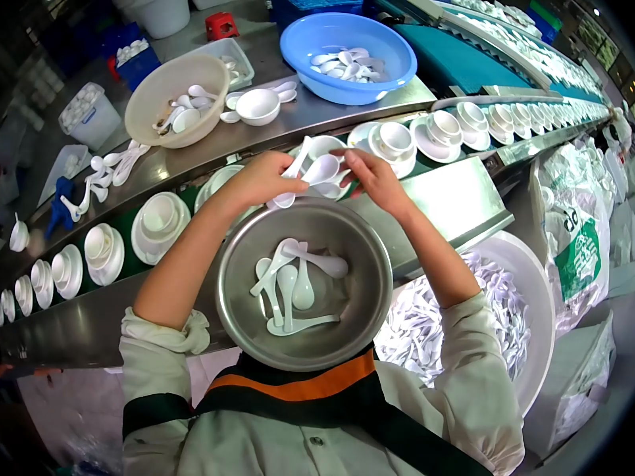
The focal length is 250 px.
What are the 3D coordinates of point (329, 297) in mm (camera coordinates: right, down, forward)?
(21, 100, 408)

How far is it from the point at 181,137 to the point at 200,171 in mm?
105

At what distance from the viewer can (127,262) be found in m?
0.524

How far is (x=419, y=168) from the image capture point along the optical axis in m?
0.530

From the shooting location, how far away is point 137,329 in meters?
0.212

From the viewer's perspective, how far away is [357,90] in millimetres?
451

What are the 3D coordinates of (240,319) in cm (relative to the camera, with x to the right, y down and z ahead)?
(-12.7, 13.7, 37.8)

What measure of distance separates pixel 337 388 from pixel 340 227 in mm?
269

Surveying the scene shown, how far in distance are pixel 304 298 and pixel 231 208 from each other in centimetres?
21.2

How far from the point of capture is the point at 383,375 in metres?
0.230

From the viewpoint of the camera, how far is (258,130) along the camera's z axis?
53.7 cm

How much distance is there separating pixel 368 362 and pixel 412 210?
0.684 feet

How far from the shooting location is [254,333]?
380 mm

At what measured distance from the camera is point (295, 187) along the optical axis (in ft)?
1.032

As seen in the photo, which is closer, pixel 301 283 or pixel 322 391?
pixel 322 391

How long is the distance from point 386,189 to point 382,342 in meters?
0.637

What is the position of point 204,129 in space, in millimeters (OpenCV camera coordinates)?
(-240, -233, 445)

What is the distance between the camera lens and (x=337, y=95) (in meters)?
0.519

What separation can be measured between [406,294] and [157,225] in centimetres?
74.9

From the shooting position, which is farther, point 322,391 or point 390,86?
point 390,86
